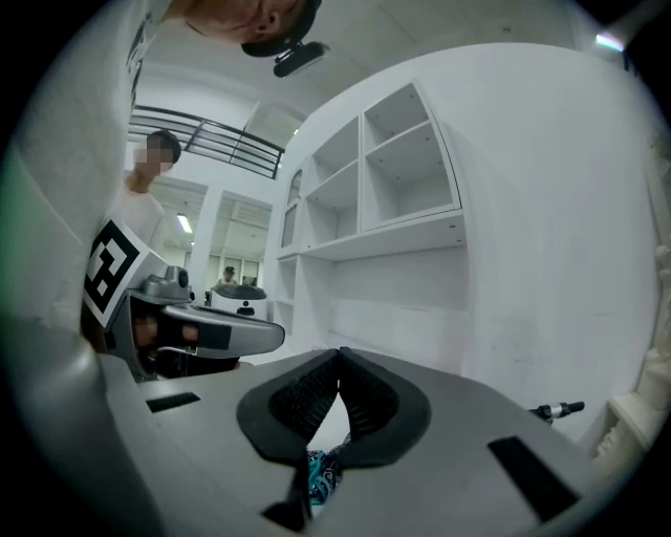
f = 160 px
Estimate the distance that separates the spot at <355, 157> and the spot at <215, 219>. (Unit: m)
around 2.38 m
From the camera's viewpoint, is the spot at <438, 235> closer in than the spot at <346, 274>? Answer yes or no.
yes
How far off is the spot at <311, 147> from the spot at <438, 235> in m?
around 2.11 m
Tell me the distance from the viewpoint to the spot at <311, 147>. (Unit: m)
around 1.77 m
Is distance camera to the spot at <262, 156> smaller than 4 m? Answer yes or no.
yes
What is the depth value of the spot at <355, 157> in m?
around 0.94 m
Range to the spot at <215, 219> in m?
around 2.08 m
